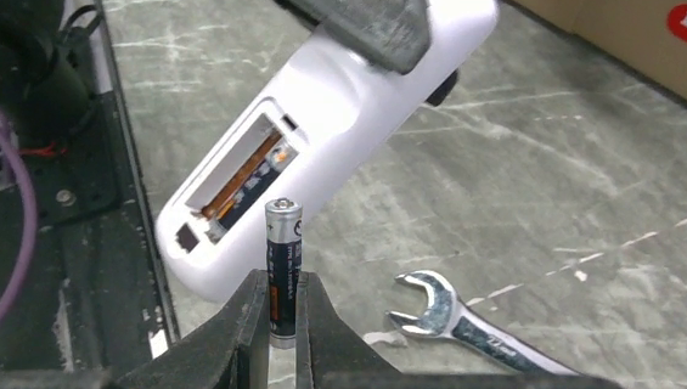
viewer distance to the spot at pixel (517, 102): 417 mm
farther from camera (the spot at pixel (39, 21) vs the spot at pixel (531, 56)): the spot at pixel (531, 56)
the spot at pixel (631, 151) observed depth: 393 mm
the spot at pixel (271, 49) vs the spot at pixel (168, 355) farther: the spot at pixel (271, 49)
the spot at pixel (618, 68)–the spot at pixel (39, 21) distance: 418 mm
